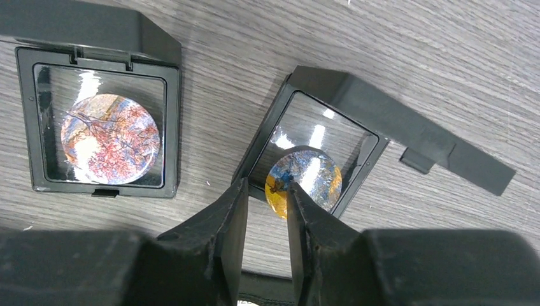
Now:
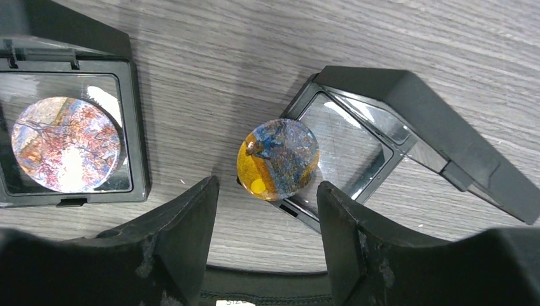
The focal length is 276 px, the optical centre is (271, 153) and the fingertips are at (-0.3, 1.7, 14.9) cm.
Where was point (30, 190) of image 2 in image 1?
[67, 178]
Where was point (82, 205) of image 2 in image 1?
[114, 197]
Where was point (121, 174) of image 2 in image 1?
[156, 172]
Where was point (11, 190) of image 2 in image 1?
[50, 175]
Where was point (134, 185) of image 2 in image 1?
[165, 182]
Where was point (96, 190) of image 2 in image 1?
[130, 184]
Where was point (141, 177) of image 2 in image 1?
[172, 176]
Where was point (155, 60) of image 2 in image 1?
[200, 69]
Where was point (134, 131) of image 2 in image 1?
[174, 132]
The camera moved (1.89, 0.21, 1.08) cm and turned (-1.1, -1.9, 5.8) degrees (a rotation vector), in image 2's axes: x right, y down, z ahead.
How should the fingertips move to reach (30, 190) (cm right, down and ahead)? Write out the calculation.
Same point in image 1: (67, 178)
Lens distortion: small
Corrected for the turn = (67, 178) rotated by (1.1, 1.9, -5.8) degrees = (84, 192)
Parallax in x = 84 - 30 = 54 px
Pixels from centre = 84 - 271 = -187 px
Depth = (focal length × move right - pixels from centre × move ahead) / parallax = (276 × 1.89 - (-187) × 1.08) / 54 = (521.64 - (-201.96)) / 54 = 723.6 / 54 = 13.4 cm
Right of the camera ≈ -11.9 cm
Down from the camera ≈ 1.8 cm
Offset = (right, down, depth) - fingertips = (-11.9, 1.8, 13.4) - (-0.3, 1.7, 14.9) = (-11.6, 0.1, -1.5) cm
Between the fingers? no
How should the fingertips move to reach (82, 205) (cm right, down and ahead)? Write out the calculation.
Same point in image 1: (114, 197)
Lens distortion: small
Corrected for the turn = (114, 197) rotated by (1.1, 1.9, -5.8) degrees = (131, 206)
Parallax in x = 131 - 82 = 49 px
Pixels from centre = 131 - 271 = -140 px
Depth = (focal length × move right - pixels from centre × move ahead) / parallax = (276 × 1.89 - (-140) × 1.08) / 49 = (521.64 - (-151.2)) / 49 = 672.84 / 49 = 13.7 cm
Right of the camera = (x - centre x) × depth / focal length = (82 - 271) × 13.7 / 276 = -9.4 cm
Down from the camera = (y - centre y) × depth / focal length = (205 - 153) × 13.7 / 276 = 2.6 cm
Offset = (right, down, depth) - fingertips = (-9.4, 2.6, 13.7) - (-0.3, 1.7, 14.9) = (-9.1, 0.9, -1.2) cm
Between the fingers? no
